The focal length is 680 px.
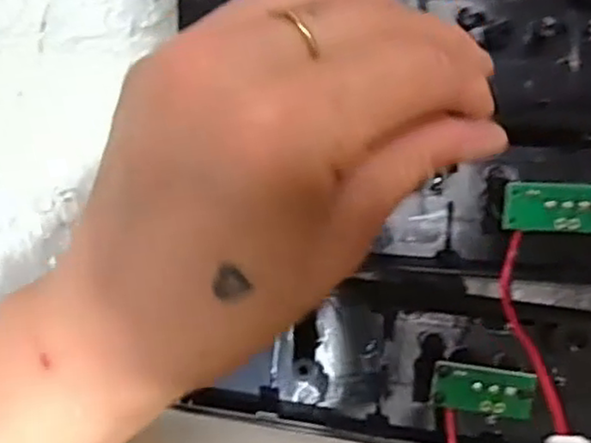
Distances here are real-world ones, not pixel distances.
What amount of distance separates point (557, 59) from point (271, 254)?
0.494 ft

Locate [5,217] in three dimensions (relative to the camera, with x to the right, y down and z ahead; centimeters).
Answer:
(-10.7, -0.1, 24.1)

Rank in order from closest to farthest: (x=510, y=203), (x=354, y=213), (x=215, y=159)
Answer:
(x=215, y=159) → (x=354, y=213) → (x=510, y=203)

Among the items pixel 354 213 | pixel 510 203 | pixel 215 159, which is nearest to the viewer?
pixel 215 159

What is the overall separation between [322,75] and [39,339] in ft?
0.300

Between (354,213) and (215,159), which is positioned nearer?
(215,159)

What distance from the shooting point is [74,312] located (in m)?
0.155

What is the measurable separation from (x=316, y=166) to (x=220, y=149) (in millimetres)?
19

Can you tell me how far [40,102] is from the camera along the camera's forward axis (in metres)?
0.239

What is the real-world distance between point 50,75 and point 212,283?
13.9 cm

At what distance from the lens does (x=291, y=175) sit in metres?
0.131

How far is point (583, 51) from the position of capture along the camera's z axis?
0.787ft

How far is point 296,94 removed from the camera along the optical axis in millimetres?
129

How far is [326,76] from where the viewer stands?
0.132 metres

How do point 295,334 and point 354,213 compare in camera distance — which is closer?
point 354,213

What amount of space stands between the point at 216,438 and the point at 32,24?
16.5 centimetres

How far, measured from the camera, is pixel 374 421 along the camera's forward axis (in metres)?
0.236

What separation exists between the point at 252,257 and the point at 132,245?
0.028 metres

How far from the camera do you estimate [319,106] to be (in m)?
0.130

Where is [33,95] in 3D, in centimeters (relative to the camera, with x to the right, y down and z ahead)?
(-9.6, -4.6, 23.9)

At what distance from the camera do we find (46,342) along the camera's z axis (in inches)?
6.16

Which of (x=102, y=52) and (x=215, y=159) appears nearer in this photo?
(x=215, y=159)

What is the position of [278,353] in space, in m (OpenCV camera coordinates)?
(-0.007, 0.045, 0.237)
